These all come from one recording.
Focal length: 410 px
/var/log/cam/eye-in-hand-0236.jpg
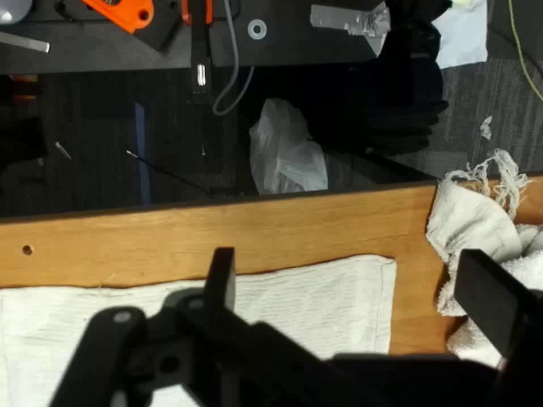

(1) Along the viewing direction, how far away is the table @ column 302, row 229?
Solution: 15.6 in
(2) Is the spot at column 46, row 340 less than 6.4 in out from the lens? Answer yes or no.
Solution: No
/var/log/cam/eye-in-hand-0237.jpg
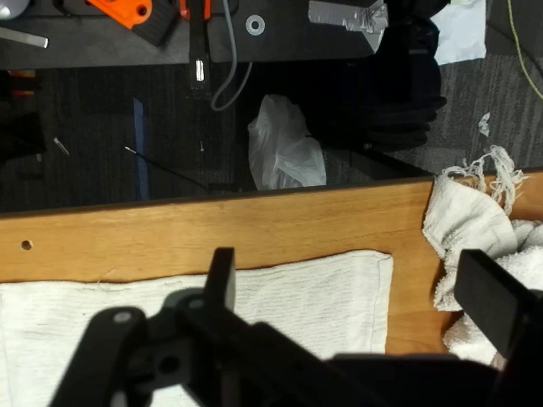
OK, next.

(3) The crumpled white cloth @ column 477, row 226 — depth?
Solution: 15.4 in
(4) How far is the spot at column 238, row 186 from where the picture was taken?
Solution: 50.5 in
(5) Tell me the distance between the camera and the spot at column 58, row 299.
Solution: 15.2 in
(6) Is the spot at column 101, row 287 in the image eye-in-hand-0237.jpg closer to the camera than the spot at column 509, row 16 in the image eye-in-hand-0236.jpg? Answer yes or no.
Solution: Yes
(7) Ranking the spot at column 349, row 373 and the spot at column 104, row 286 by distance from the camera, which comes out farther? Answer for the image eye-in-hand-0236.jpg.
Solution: The spot at column 104, row 286
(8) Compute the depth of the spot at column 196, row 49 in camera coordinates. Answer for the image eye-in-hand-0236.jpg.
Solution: 14.9 in
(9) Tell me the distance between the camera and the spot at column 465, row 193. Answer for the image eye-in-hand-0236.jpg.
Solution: 15.2 in
